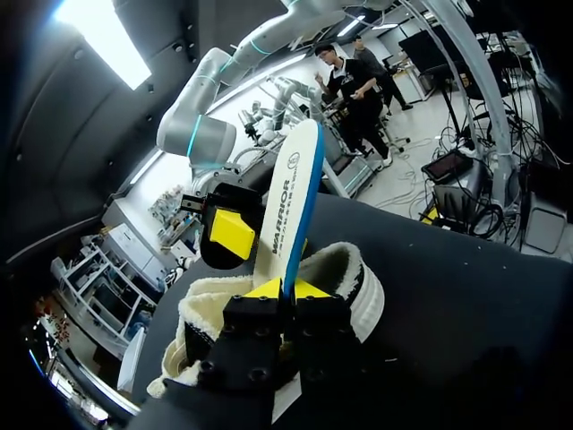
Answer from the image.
In terms of distance to the camera, between point (x=234, y=193) and point (x=149, y=155) the larger belongs to point (x=149, y=155).
Looking through the camera, point (x=136, y=213) is about 12 feet away.
From where the picture was taken, point (x=144, y=120) is about 10 feet away.
